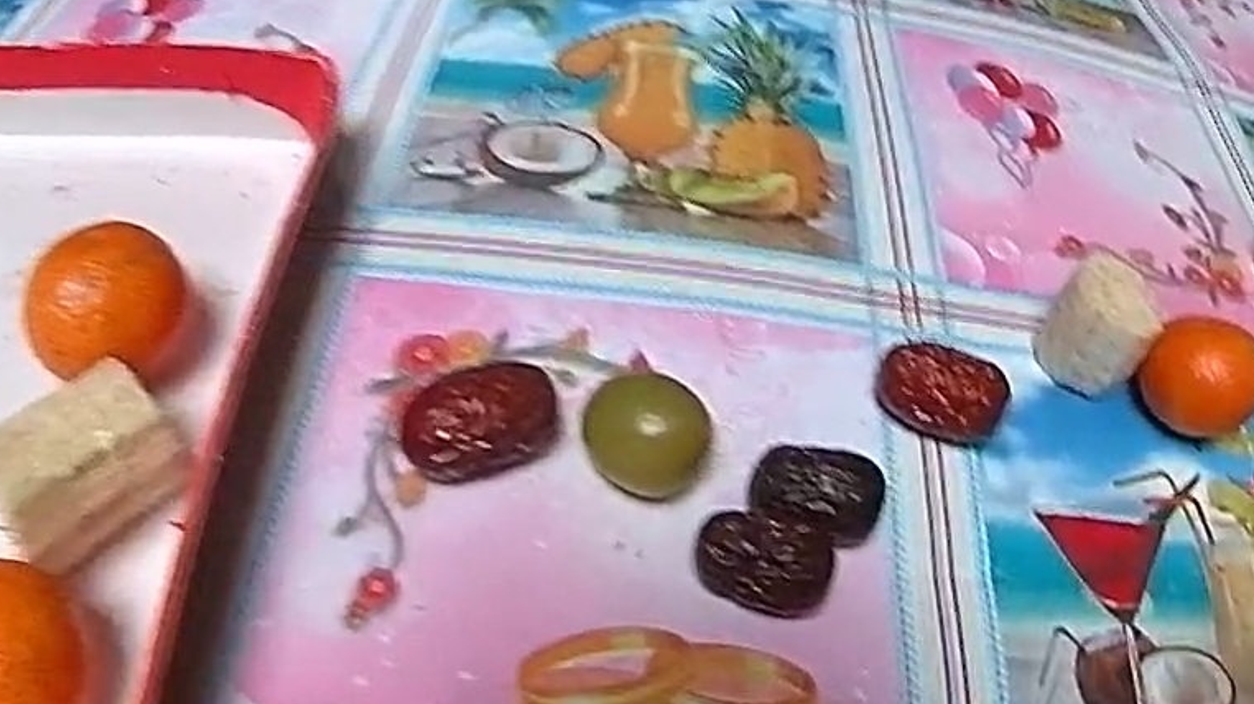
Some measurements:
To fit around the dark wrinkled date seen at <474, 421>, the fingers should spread 2.1 centimeters.
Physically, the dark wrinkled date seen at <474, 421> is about 3.2 centimeters in length.
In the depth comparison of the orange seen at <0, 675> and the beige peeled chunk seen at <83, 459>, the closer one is the orange.
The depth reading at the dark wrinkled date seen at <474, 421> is 19.2 centimeters.
